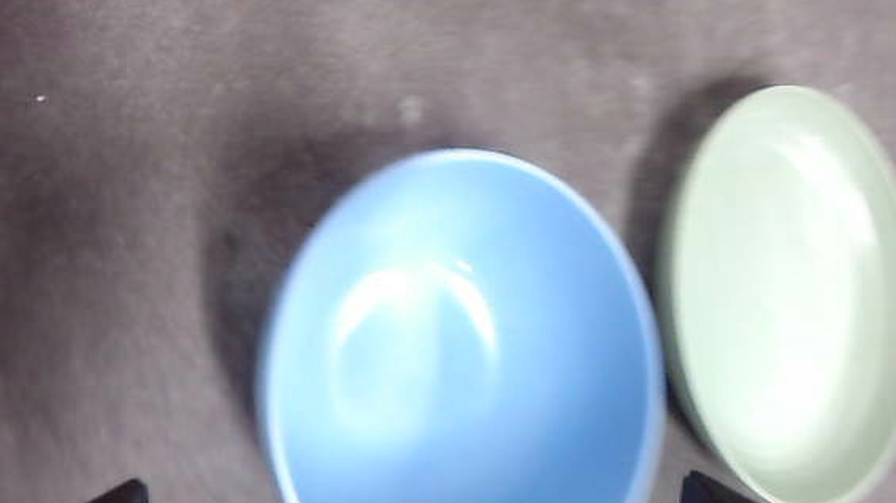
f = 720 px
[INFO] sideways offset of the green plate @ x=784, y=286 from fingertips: Right: 18 centimeters.
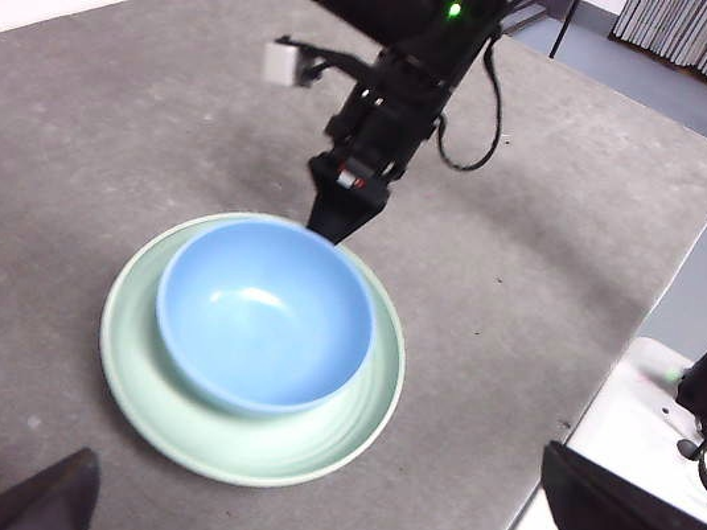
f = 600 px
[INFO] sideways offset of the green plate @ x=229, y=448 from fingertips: Left: 6 centimeters.
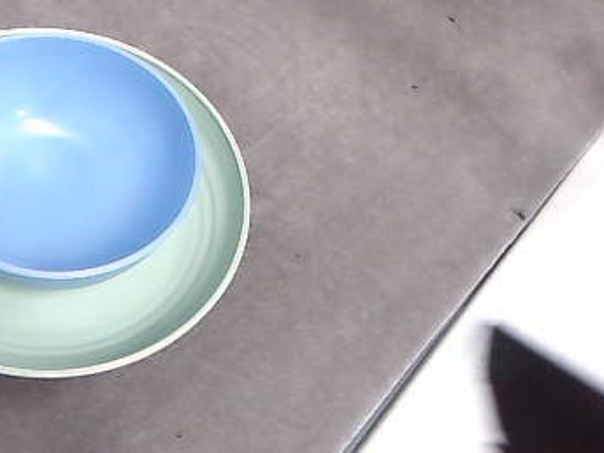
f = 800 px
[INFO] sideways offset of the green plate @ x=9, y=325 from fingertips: Left: 10 centimeters.
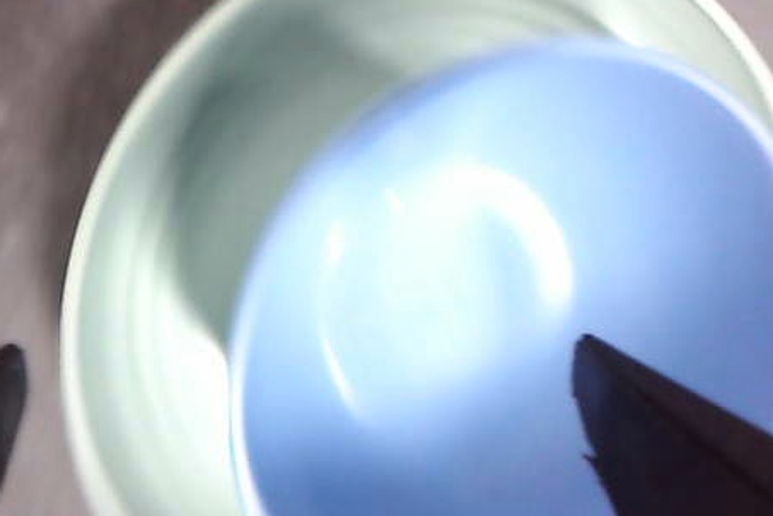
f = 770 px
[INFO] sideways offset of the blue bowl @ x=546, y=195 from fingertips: Right: 7 centimeters.
